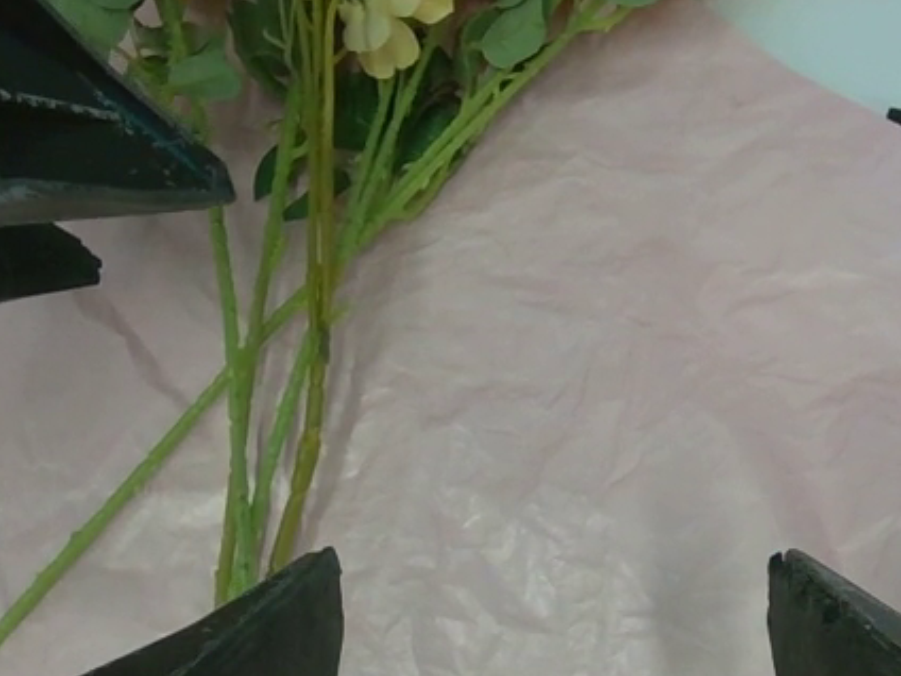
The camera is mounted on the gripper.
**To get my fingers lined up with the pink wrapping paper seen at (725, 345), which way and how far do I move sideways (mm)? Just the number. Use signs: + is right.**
+60

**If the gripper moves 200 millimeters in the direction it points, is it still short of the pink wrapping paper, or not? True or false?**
false

